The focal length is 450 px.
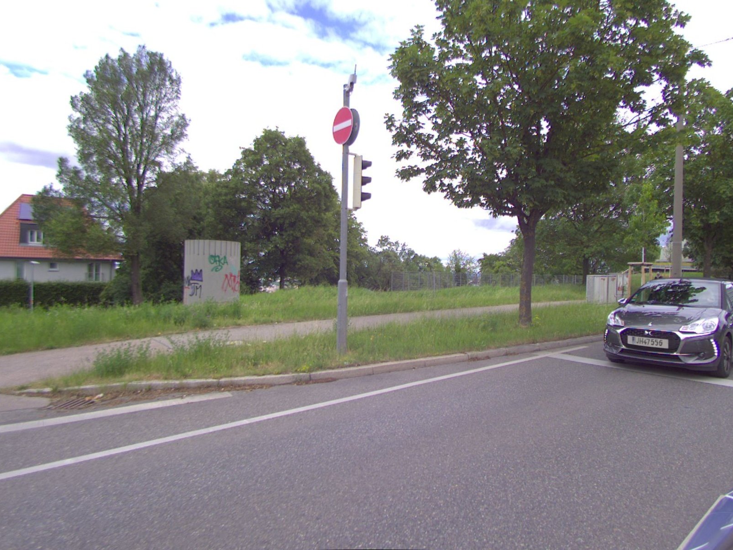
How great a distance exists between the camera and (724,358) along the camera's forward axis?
6.48 m

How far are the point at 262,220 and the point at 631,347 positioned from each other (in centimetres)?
3096

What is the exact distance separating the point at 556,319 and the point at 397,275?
175 ft

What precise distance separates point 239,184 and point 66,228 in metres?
11.7

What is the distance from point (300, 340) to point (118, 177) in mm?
28970

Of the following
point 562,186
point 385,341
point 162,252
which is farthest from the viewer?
point 162,252

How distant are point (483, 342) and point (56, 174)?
37.0 metres

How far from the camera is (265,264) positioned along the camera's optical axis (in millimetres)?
34926

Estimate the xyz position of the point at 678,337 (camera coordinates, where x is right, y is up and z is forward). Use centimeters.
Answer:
(465, -89, 670)

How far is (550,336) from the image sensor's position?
374 inches

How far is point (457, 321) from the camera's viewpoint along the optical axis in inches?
400

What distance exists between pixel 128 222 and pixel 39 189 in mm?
8175

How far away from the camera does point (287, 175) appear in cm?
3253

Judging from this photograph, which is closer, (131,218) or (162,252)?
(131,218)

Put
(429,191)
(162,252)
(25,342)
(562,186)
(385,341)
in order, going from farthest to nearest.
(162,252), (429,191), (562,186), (25,342), (385,341)

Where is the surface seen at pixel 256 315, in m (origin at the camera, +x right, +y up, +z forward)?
(-2.83, -1.01, 11.82)

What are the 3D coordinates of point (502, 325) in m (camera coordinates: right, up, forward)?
(3.14, -1.11, 10.43)

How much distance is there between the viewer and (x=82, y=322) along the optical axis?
9.36m

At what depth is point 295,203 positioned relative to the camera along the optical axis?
32729 mm

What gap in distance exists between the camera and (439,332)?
8793 mm

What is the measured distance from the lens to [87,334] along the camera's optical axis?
9240mm

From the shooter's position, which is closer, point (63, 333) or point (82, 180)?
point (63, 333)

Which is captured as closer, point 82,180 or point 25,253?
point 82,180
